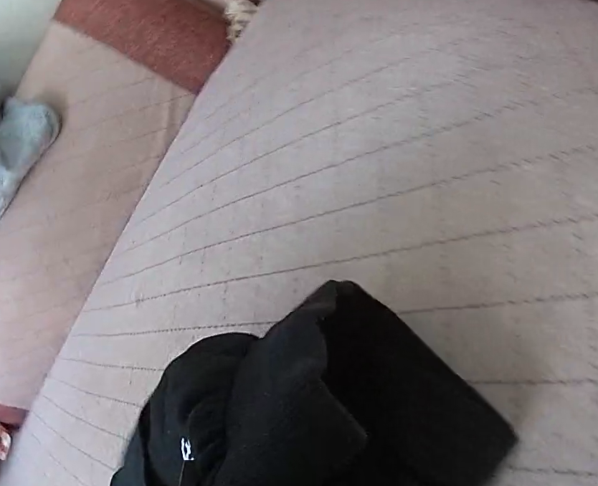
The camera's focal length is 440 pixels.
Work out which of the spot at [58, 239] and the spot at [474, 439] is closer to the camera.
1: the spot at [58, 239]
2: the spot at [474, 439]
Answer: 2: the spot at [474, 439]
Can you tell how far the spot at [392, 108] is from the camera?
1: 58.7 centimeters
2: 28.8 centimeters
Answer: 2: 28.8 centimeters
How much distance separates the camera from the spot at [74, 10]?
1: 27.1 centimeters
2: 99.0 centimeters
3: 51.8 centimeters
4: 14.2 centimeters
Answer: 3: 51.8 centimeters
